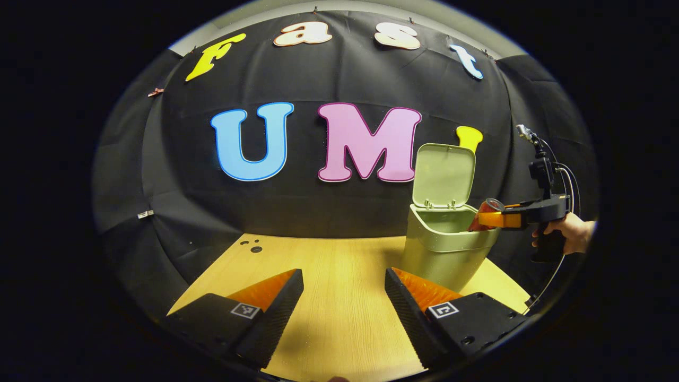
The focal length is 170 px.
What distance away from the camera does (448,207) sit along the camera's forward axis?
44.1cm

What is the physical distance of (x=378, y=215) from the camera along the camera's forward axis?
677mm

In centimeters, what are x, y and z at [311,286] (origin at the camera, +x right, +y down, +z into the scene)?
(-9.2, 31.8, 46.0)

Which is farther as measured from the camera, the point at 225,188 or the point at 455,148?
the point at 225,188

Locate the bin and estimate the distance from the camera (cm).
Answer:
(440,249), 27.7 cm

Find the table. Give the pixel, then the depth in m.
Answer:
[339,265], 0.568 m

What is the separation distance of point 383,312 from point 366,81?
0.808 metres

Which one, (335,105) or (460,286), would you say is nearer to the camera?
(460,286)

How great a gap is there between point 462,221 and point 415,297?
0.473m

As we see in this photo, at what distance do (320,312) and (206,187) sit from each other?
2.219 feet

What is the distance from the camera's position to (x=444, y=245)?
272 mm

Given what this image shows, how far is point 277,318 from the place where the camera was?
7.4cm

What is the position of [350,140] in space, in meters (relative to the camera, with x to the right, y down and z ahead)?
(0.033, -0.214, 0.537)

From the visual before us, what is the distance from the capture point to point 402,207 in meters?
0.672

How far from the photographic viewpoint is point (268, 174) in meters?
0.559

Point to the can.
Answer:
(487,208)

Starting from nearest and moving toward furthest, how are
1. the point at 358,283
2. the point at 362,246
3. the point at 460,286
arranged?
the point at 460,286
the point at 358,283
the point at 362,246

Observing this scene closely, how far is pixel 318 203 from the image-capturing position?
637 mm

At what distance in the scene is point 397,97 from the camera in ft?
1.597

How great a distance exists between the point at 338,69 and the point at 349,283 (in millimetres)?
808
